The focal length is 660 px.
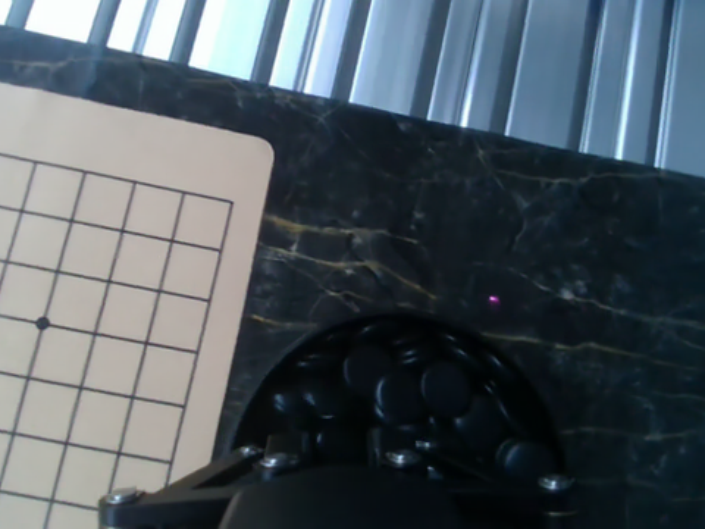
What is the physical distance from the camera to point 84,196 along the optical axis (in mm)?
307

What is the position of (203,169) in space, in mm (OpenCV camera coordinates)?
(-71, -45, 314)

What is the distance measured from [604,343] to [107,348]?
0.751 ft

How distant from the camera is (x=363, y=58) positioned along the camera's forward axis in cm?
33.4

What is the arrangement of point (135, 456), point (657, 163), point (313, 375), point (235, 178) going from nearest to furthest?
point (313, 375) → point (135, 456) → point (235, 178) → point (657, 163)

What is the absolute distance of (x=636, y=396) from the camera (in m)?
0.313

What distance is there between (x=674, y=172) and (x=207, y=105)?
0.234 meters

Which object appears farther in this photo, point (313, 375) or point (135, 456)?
point (135, 456)

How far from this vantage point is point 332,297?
30.9 cm

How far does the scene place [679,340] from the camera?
0.319 meters

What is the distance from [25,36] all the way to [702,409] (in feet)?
1.205

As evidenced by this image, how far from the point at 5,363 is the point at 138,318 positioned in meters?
0.059

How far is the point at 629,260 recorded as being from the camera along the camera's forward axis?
0.324 meters

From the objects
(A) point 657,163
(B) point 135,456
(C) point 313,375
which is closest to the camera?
(C) point 313,375

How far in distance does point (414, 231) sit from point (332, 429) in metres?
0.106

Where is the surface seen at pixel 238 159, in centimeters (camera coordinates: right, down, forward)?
(-5.4, -5.0, 31.7)

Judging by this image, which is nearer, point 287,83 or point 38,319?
point 38,319

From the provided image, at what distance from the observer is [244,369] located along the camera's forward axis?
300 millimetres

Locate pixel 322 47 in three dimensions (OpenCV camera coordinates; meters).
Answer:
(-0.015, -0.109, 0.333)

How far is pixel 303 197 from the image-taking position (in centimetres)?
31.6

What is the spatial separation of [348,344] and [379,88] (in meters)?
0.139

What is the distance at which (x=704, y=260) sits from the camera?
32.7 centimetres

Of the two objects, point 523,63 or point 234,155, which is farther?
point 523,63
